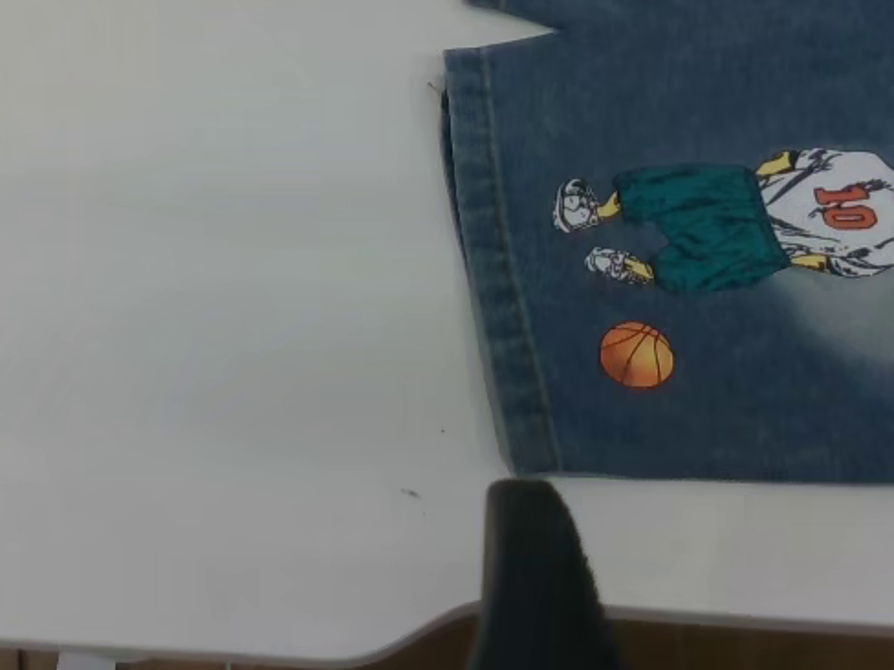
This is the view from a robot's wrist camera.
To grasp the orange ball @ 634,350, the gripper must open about 2.6 cm.
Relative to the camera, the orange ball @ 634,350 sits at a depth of 41.5 cm.
